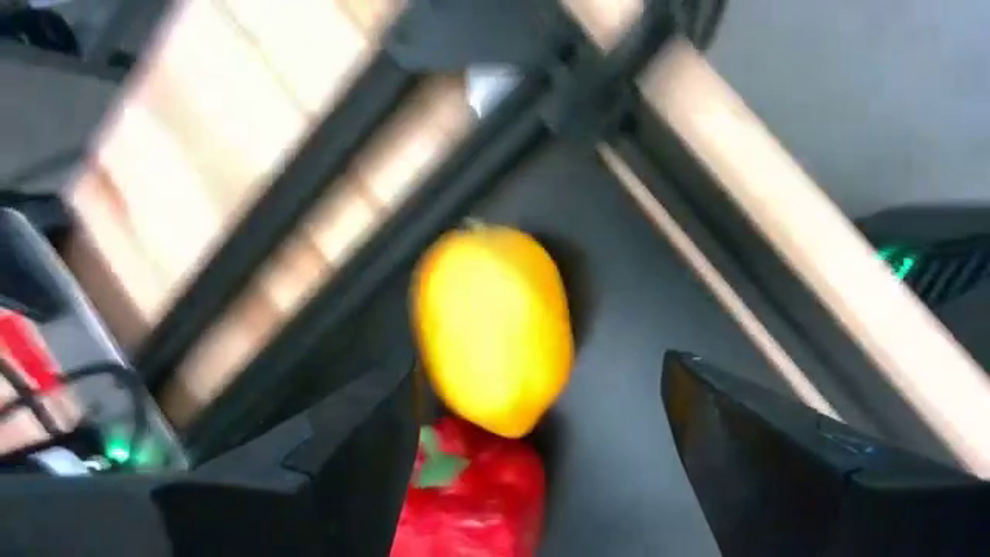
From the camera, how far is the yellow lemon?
0.167m.

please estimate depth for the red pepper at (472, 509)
0.180m.

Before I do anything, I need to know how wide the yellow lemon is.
0.056m.

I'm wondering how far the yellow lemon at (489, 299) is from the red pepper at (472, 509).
0.078m.

